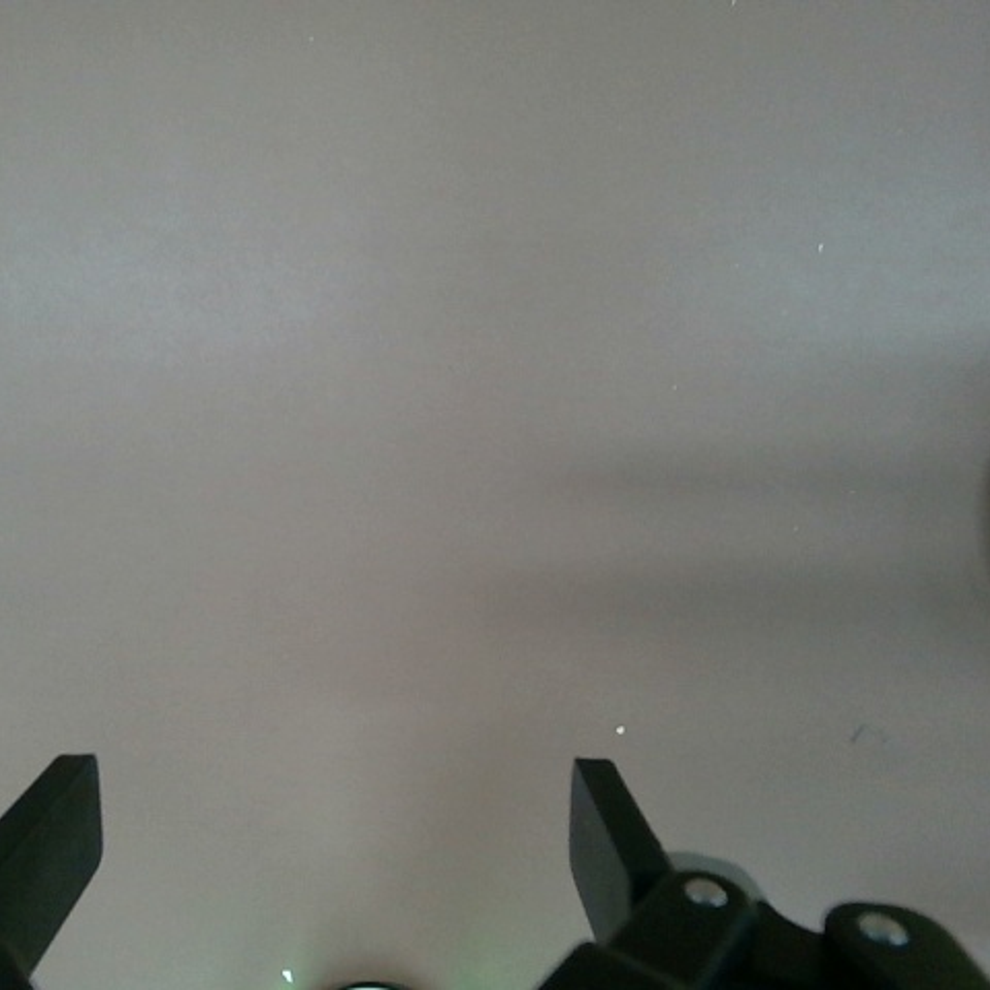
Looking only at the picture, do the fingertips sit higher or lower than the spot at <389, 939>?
higher
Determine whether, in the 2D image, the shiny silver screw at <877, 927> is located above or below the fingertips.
below
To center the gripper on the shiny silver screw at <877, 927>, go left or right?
right
